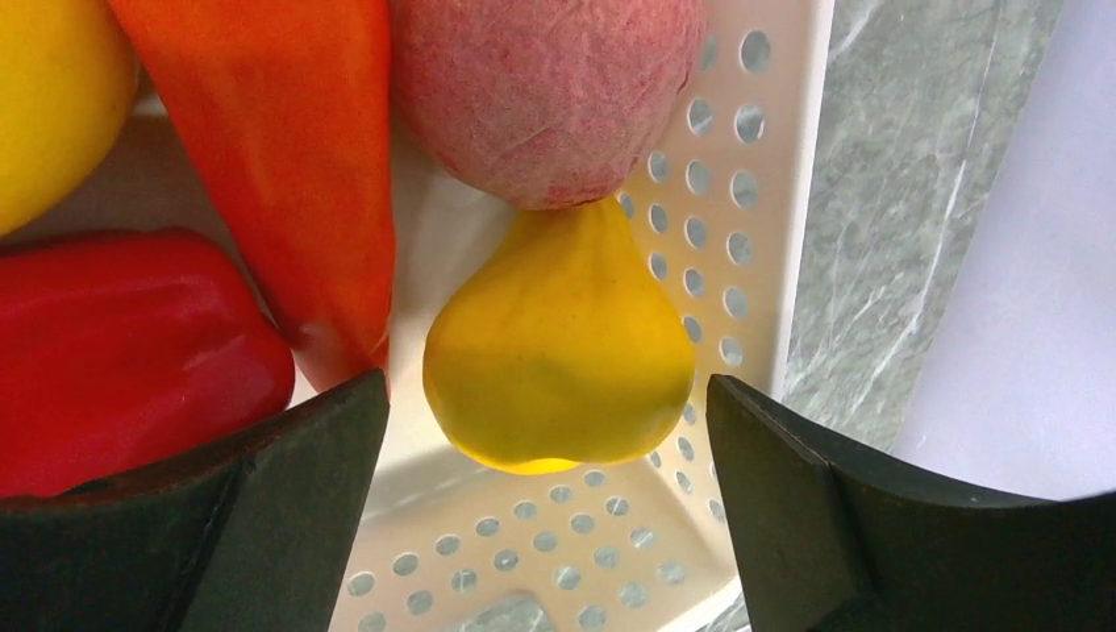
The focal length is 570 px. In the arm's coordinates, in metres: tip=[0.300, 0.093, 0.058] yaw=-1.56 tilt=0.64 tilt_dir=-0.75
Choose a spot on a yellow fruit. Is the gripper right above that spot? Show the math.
Yellow fruit: pixel (559, 356)
Going straight down, the gripper lands at: (546, 385)
Gap right in the image ≈ 0.000 m
Gap up in the image ≈ 0.013 m
Image right, in the arm's axes = (cos(yaw), sin(yaw)) = (cos(-1.56), sin(-1.56)) = (0.011, -1.000)
Image up, in the arm's axes = (-sin(yaw), cos(yaw)) = (1.000, 0.011)
Move = gap right × image right + gap up × image up = 0.000 × (0.011, -1.000) + 0.013 × (1.000, 0.011) = (0.013, 0.000) m
New position = tip + move = (0.300, 0.093) + (0.013, 0.000) = (0.313, 0.093) m
Length of the move = √(0.013² + 0.000²) = 0.013 m
Lined up (within 0.02 m)? 0.013 < 0.02, so yes
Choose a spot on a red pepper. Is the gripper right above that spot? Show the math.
Red pepper: pixel (265, 69)
Going straight down, the gripper lands at: (546, 385)
Gap right in the image ≈ -0.051 m
Gap up in the image ≈ 0.077 m
Image right, in the arm's axes = (cos(yaw), sin(yaw)) = (cos(-1.56), sin(-1.56)) = (0.011, -1.000)
Image up, in the arm's axes = (-sin(yaw), cos(yaw)) = (1.000, 0.011)
Move = gap right × image right + gap up × image up = -0.051 × (0.011, -1.000) + 0.077 × (1.000, 0.011) = (0.076, 0.052) m
New position = tip + move = (0.300, 0.093) + (0.076, 0.052) = (0.376, 0.145) m
Length of the move = √(0.076² + 0.052²) = 0.092 m
Lined up (within 0.02 m)? 0.092 ≥ 0.02, so no
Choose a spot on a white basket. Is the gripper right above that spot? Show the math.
White basket: pixel (478, 536)
Going straight down, the gripper lands at: (546, 385)
Gap right in the image ≈ -0.013 m
Gap up in the image ≈ -0.073 m
Image right, in the arm's axes = (cos(yaw), sin(yaw)) = (cos(-1.56), sin(-1.56)) = (0.011, -1.000)
Image up, in the arm's axes = (-sin(yaw), cos(yaw)) = (1.000, 0.011)
Move = gap right × image right + gap up × image up = -0.013 × (0.011, -1.000) + (-0.073) × (1.000, 0.011) = (-0.073, 0.012) m
New position = tip + move = (0.300, 0.093) + (-0.073, 0.012) = (0.227, 0.105) m
Length of the move = √((-0.073)² + 0.012²) = 0.074 m
Lined up (within 0.02 m)? 0.074 ≥ 0.02, so no
